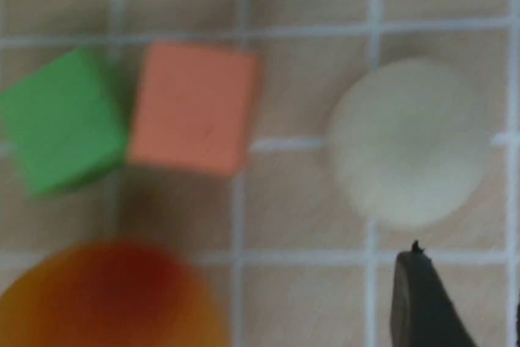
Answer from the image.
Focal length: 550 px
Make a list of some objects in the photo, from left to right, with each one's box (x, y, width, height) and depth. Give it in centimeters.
red cube: [128, 42, 132, 135], 17.6 cm
white round object: [328, 59, 163, 170], 17.3 cm

